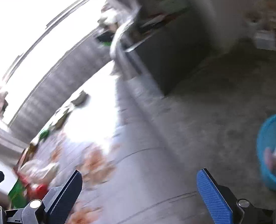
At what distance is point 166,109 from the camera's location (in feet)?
3.349

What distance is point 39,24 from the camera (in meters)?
1.685

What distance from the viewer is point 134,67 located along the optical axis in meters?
1.010

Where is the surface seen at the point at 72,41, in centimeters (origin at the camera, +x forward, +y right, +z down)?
(191.8, -92.3, -102.4)

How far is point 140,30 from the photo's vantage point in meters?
0.954

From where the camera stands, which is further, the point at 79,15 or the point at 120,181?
the point at 79,15

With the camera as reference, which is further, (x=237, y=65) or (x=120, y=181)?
(x=237, y=65)

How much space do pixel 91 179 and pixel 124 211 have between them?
0.109 m

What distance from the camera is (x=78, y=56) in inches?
79.99

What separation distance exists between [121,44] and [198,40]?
0.581 meters

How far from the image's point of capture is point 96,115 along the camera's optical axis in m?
0.416

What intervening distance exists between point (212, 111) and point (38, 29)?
242.3cm

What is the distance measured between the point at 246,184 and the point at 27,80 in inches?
104.34

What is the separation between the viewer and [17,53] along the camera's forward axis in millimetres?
1711

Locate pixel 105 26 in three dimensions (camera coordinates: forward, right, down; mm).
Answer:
(1480, -342, -929)

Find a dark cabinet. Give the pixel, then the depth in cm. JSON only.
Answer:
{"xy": [171, 50], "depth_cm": 97.2}

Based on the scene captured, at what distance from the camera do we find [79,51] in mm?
2004
